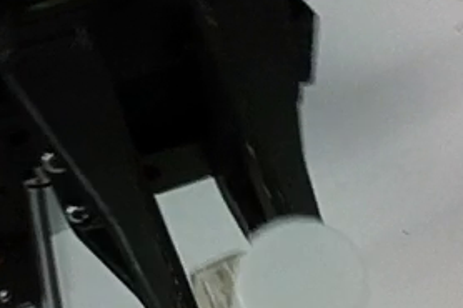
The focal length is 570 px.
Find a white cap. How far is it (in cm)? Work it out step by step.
Location: (298, 298)
Edges: (233, 299), (365, 299)
Span in the image = 365 - 233 = 132 px
Physical span ≈ 2.0 cm
Depth = focal length * physical span / span in the image = 570 * 2.0 / 132 = 8.6 cm
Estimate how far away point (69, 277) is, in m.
0.559
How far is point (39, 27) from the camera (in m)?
0.136
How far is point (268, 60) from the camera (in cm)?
13.2
